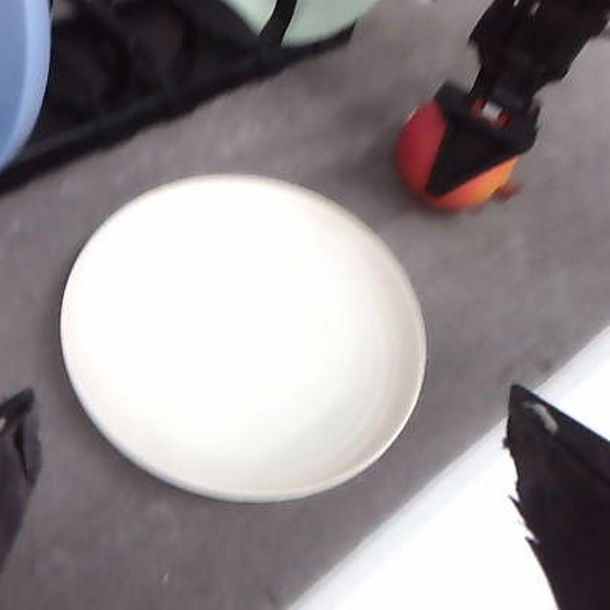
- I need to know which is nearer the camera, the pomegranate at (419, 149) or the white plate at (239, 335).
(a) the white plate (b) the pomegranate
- a
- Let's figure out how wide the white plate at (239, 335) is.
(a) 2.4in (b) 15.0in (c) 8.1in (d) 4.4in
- c
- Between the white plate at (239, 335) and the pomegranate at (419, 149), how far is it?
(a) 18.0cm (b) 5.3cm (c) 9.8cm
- a
